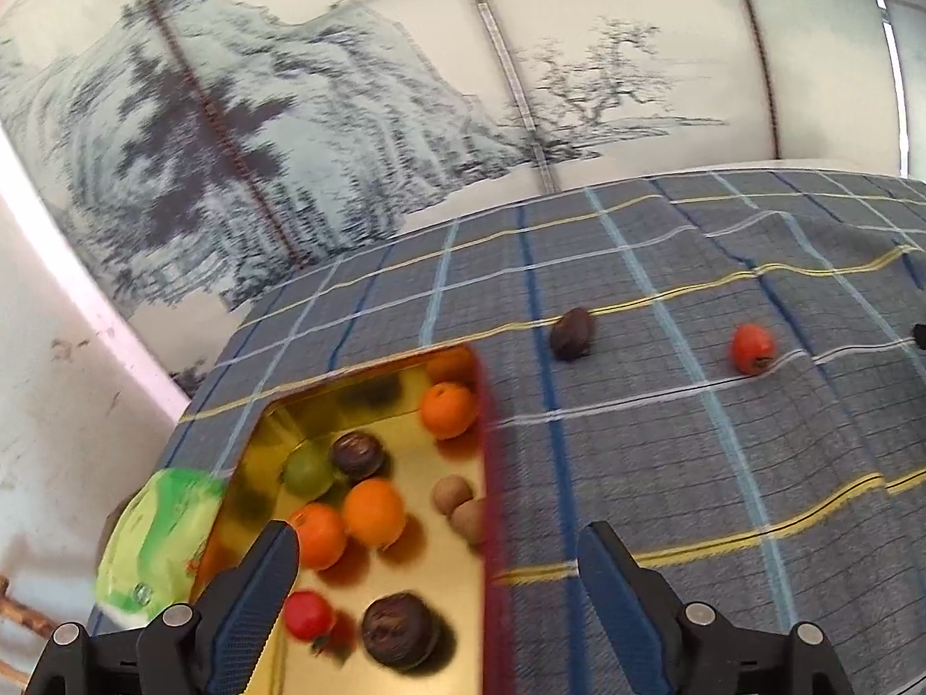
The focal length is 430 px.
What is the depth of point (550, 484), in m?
0.241
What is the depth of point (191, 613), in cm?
6.6
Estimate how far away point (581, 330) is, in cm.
28.9
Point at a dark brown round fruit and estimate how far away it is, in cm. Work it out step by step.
Location: (357, 453)
Edge pixels: (340, 437), (375, 472)
Size in pixels = sqrt((375 - 340)**2 + (472 - 437)**2) = 49 px
True size ~ 3.5 cm
Distance = focal length * true size / size in pixels = 430 * 3.5 / 49 = 30.7 cm
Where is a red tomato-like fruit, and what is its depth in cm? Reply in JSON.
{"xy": [752, 346], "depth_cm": 21.8}
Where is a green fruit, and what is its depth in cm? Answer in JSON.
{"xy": [306, 475], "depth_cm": 28.1}
